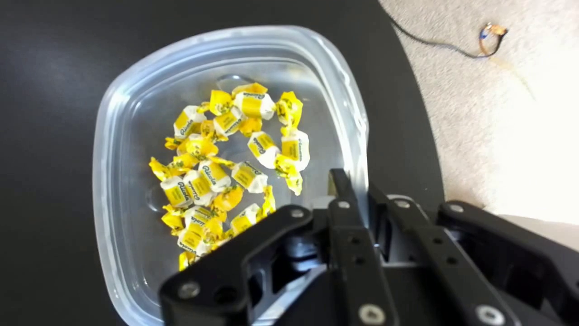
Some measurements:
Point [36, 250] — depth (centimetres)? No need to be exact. 29
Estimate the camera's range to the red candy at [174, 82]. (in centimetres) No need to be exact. not in frame
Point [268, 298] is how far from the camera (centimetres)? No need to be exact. 11
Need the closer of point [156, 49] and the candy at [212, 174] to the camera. candy at [212, 174]
